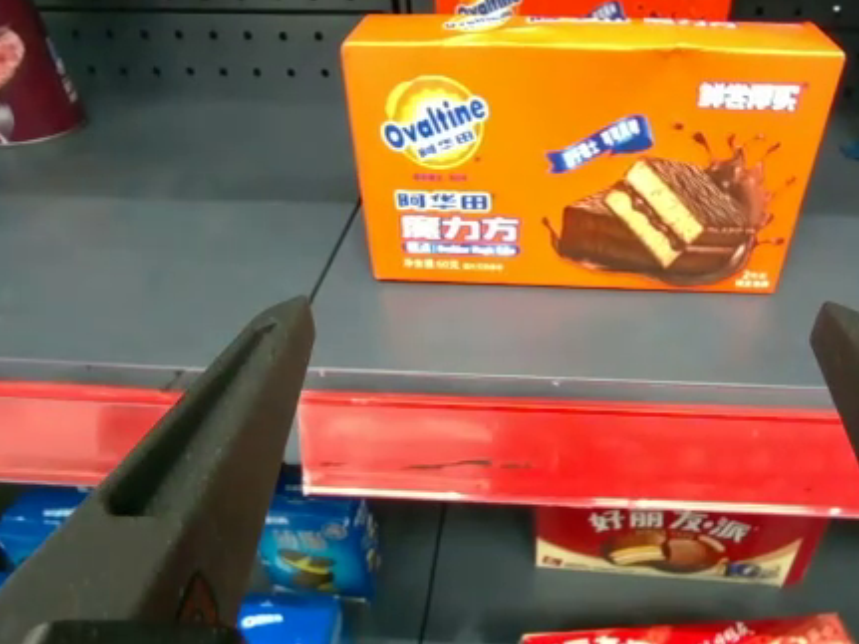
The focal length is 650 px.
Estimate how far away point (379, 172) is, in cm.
30.5
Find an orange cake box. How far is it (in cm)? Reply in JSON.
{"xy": [588, 152], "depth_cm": 29.7}
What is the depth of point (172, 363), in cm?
28.1
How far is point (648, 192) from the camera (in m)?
0.31
